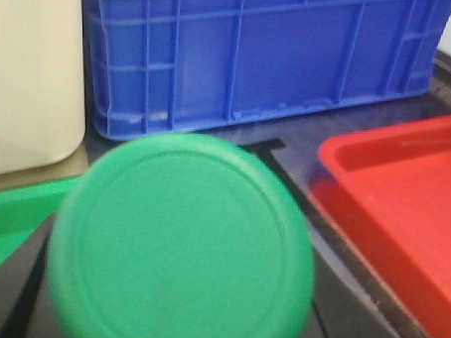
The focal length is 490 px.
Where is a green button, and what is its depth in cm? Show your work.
Position in the image: (181, 257)
Edge pixels: (49, 256), (311, 256)
Span in pixels = 311 - 49 = 262 px
True span ≈ 3.8 cm
Distance = focal length * true span / span in pixels = 490 * 3.8 / 262 = 7.1 cm
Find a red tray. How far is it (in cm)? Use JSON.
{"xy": [412, 197], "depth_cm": 45.3}
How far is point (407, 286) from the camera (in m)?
0.36
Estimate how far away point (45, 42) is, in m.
0.40
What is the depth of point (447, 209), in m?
0.44
